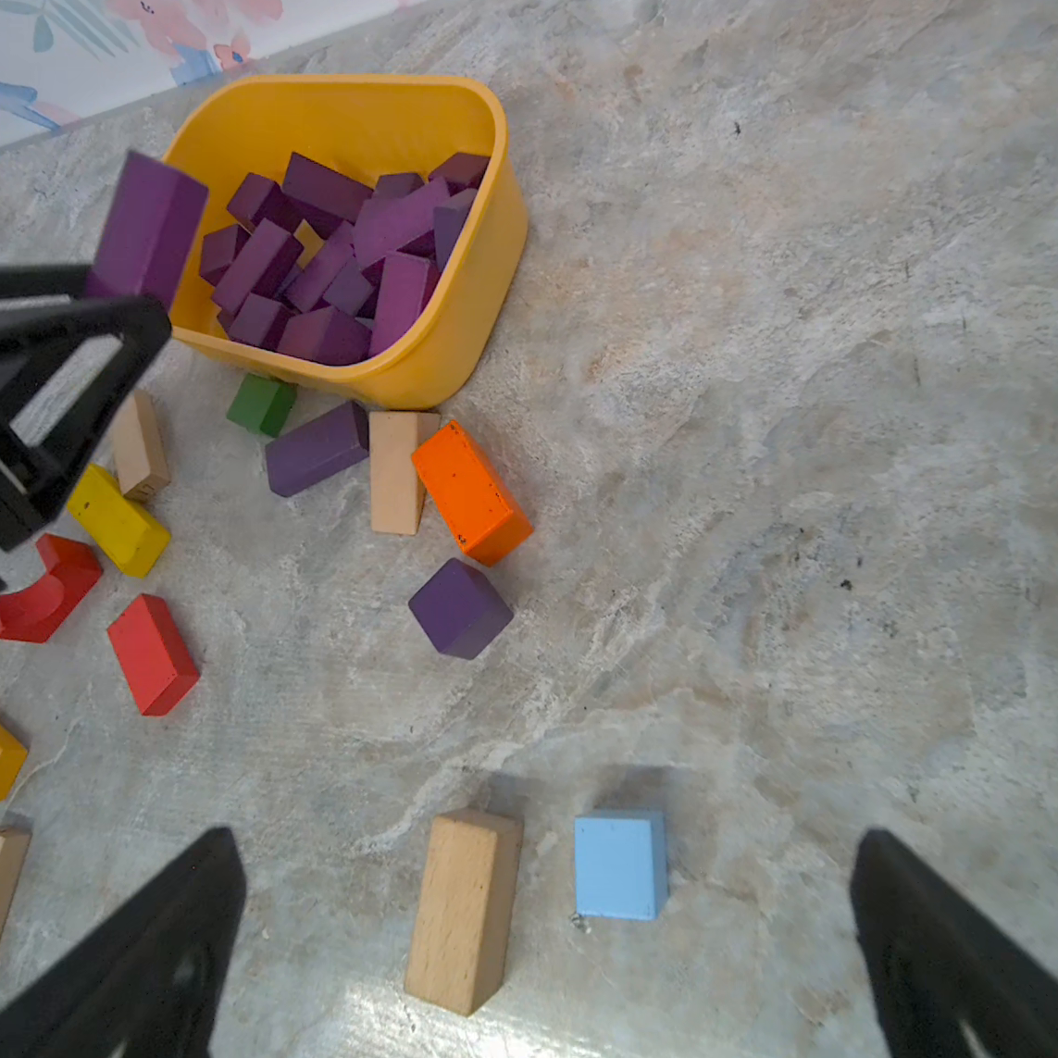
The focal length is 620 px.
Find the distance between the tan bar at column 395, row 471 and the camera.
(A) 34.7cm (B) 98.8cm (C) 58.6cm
A
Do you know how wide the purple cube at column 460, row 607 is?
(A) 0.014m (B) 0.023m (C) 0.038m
C
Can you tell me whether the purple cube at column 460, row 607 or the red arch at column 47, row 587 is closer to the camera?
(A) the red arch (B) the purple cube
B
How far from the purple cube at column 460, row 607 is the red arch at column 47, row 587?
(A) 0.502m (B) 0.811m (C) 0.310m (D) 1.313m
C
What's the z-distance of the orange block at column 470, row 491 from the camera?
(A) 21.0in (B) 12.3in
B
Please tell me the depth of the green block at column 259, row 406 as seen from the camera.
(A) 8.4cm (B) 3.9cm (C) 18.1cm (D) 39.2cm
D
